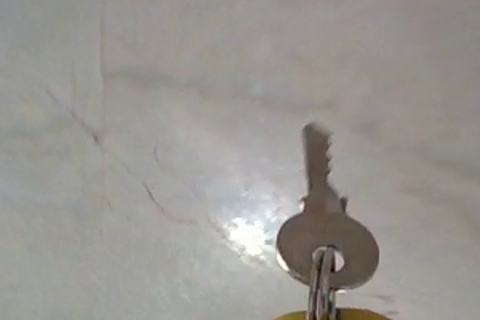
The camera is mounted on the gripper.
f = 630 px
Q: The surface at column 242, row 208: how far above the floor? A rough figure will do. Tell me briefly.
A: Its height is 0 centimeters.
